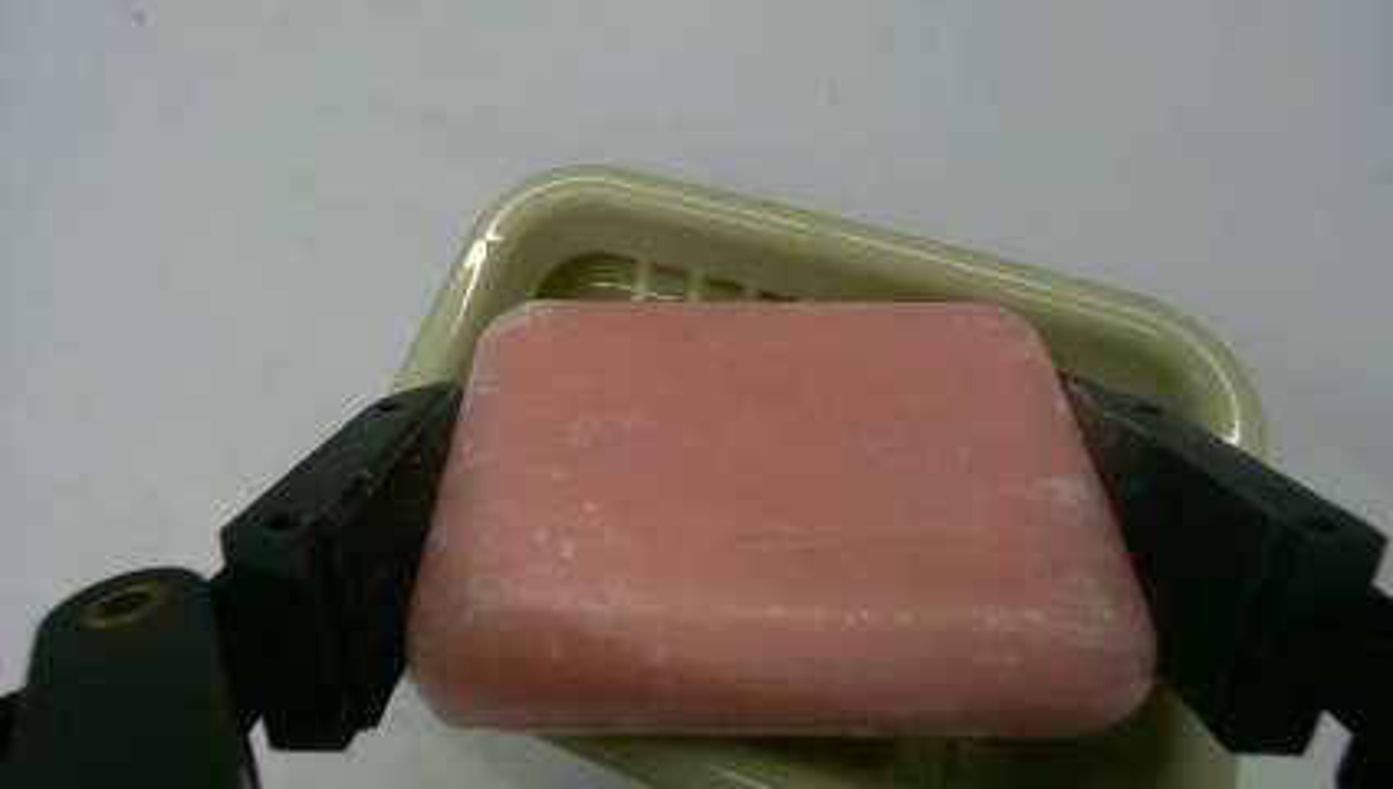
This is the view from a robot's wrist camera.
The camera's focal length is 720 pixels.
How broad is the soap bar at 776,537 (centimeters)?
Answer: about 4.7 centimeters
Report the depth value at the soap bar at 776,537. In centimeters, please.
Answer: about 6.9 centimeters
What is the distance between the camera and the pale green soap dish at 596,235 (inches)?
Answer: about 4.9 inches
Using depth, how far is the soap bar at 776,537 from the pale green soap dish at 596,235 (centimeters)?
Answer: about 7.4 centimeters
